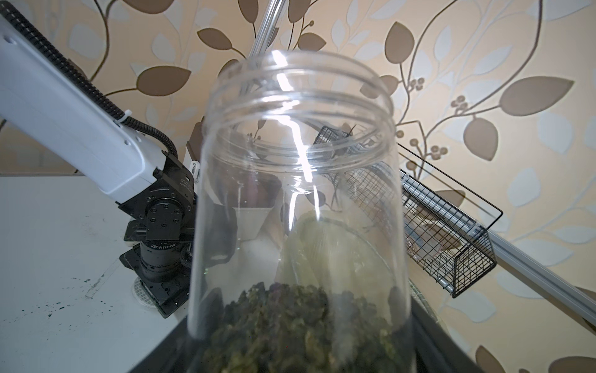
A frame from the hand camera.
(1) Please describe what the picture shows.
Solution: The picture shows a clear jar partly filled with dark green material in the foreground, with a white and black robot arm, a black wire basket and leaf-patterned wallpaper behind it.
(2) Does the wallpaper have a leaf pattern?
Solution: Yes, the wallpaper has a leaf pattern.
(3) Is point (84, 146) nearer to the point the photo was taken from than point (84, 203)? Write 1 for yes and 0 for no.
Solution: 1
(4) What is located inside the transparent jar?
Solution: Dark green, crumbly pieces
